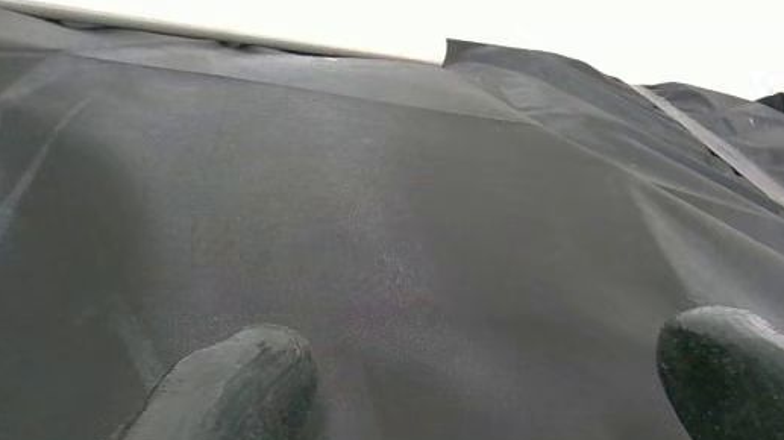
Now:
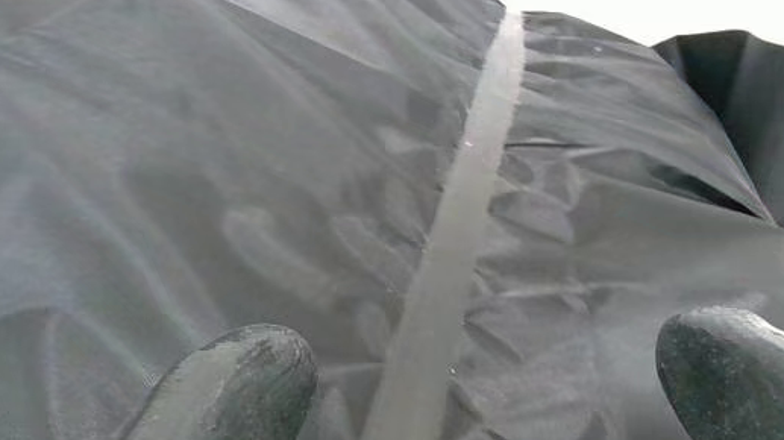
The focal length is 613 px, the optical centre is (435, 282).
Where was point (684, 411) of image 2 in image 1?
on the gripper
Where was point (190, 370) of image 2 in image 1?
on the gripper
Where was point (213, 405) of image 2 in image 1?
on the gripper
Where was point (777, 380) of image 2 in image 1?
on the gripper
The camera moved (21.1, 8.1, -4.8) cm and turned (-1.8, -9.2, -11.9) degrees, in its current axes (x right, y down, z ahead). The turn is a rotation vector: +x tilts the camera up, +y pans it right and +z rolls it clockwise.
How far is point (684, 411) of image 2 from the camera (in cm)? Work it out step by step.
In image 1: it moves with the camera, so can't triangulate
Estimated depth: about 9.5 cm
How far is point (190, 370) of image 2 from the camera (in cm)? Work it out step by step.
In image 1: it moves with the camera, so can't triangulate
Estimated depth: about 7.6 cm
